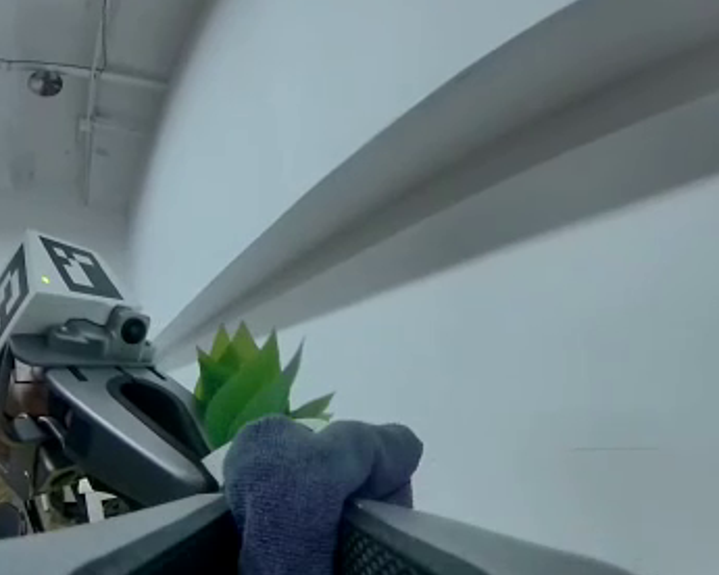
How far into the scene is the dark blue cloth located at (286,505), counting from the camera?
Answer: 7.4 centimeters
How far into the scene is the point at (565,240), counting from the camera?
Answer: 38.7 centimeters
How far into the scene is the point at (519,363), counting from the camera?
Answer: 41.0 centimeters
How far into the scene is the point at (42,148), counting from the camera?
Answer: 164.7 centimeters
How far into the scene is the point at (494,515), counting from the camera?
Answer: 38.8 centimeters
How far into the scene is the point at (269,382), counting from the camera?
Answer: 14.7 centimeters
